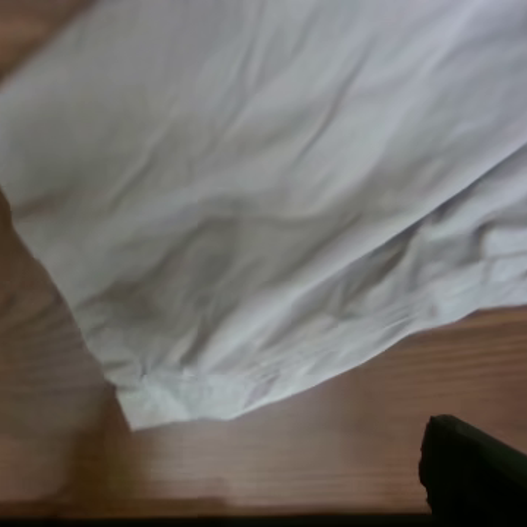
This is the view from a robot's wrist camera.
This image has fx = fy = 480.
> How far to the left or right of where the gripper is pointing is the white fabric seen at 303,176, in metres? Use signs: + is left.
-0.063
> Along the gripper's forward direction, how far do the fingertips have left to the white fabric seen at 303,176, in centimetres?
21.1
